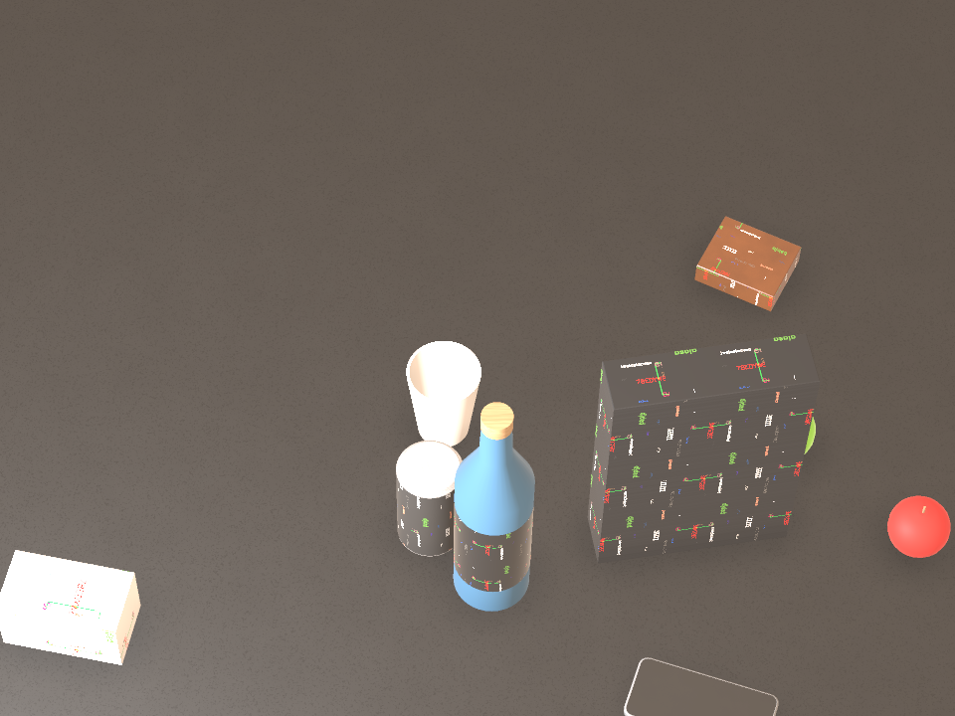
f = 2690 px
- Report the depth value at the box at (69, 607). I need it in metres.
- 2.59 meters.
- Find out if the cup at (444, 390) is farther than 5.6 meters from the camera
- No.
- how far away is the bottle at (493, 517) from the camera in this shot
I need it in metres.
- 2.52 meters.
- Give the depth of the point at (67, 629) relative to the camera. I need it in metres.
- 2.59 meters.
